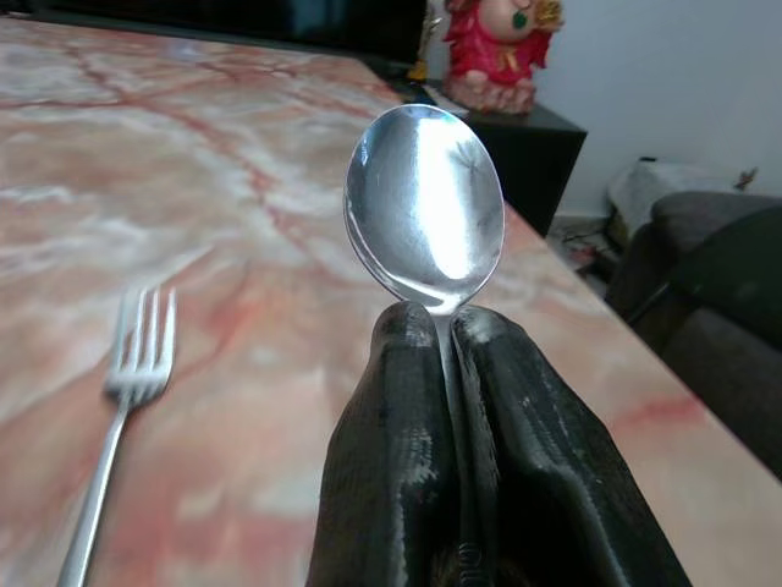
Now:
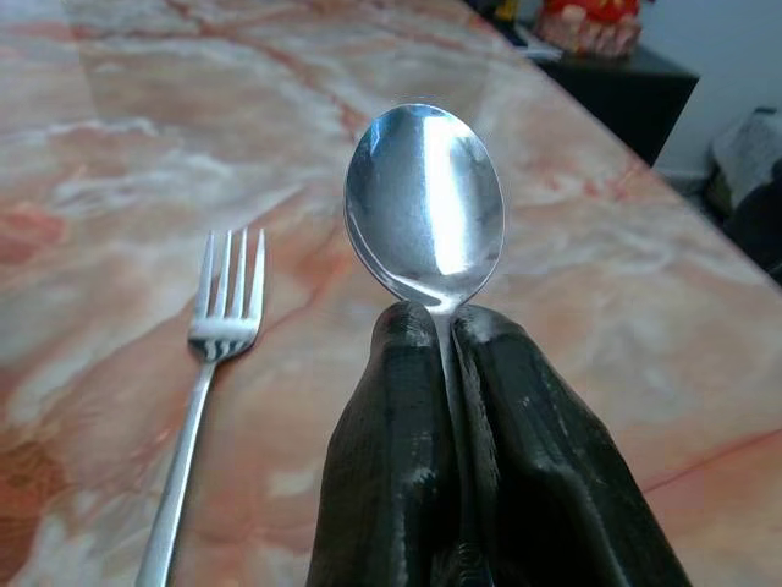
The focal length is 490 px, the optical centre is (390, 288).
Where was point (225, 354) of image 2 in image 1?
[137, 401]
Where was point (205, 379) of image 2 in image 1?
[118, 426]
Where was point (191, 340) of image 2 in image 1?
[105, 392]
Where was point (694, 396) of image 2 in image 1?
hidden
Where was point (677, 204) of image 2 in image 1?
[543, 249]
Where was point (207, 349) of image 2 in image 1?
[120, 398]
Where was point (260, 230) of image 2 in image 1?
[172, 289]
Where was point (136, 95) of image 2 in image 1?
[51, 164]
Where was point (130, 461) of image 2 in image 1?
[46, 501]
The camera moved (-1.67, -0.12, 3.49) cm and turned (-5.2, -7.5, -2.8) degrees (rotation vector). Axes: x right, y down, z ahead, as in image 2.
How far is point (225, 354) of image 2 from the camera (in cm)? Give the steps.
Same point in image 1: (137, 401)
Lens distortion: small
With the camera's turn undone = (137, 401) rotated by (5.2, 7.5, 2.8) degrees = (213, 340)
Shift in y = 340 - 354 = -14 px
Pixels from centre = 340 - 288 = 52 px
Depth = (focal length × move down - pixels from centre × move ahead) / shift = (490 × (-0.12) - 52 × 3.49) / (-14) = (-58.8 - 181.48) / (-14) = -240.28 / (-14) = 17.2 cm
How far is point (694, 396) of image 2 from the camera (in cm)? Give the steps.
Same point in image 1: hidden, so can't triangulate
Depth ≈ 17.4 cm
